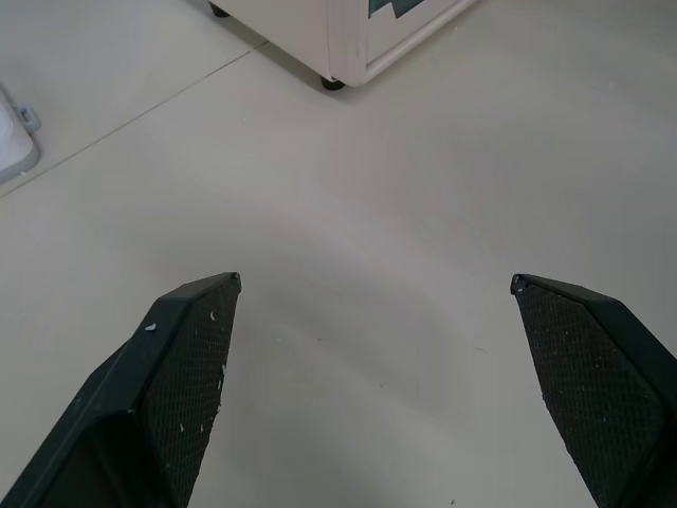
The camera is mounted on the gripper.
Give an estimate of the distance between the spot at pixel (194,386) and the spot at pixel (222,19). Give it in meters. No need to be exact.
About 0.33 m apart.

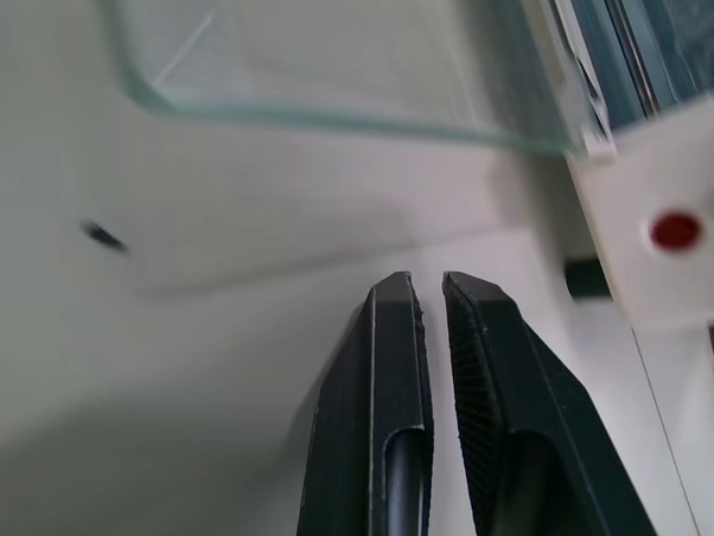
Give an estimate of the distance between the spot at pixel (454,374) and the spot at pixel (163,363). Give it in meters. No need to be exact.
About 0.05 m apart.

